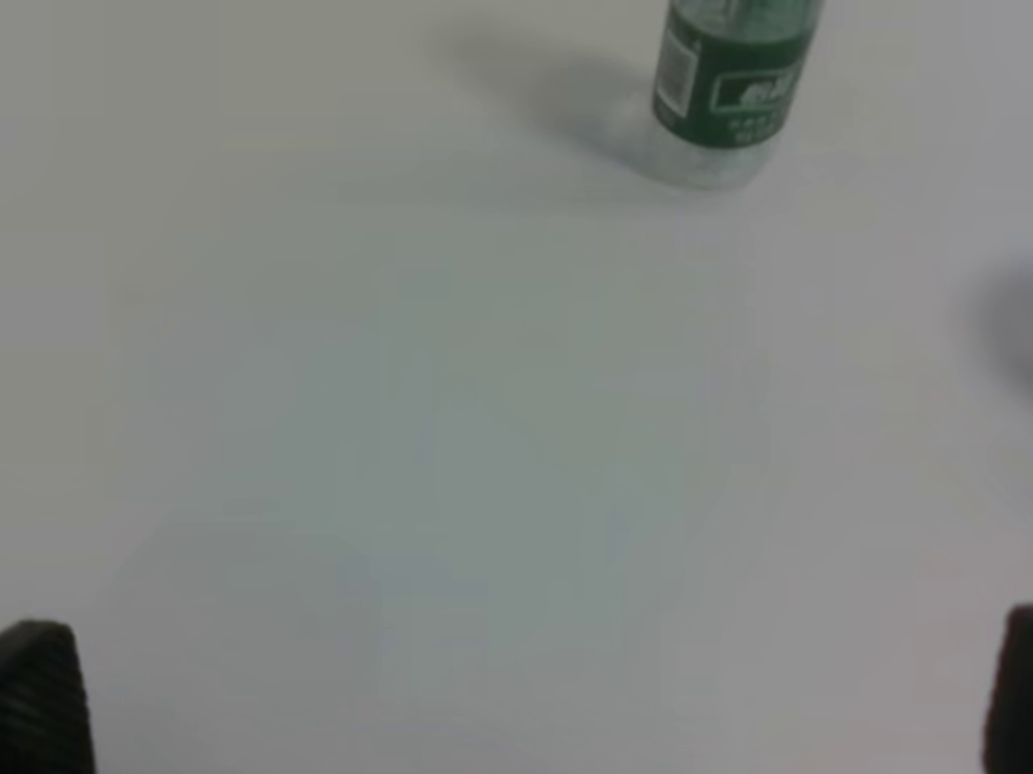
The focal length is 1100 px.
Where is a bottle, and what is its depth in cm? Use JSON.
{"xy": [733, 55], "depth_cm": 38.5}
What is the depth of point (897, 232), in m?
0.431
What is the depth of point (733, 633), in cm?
32.1
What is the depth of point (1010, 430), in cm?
36.8
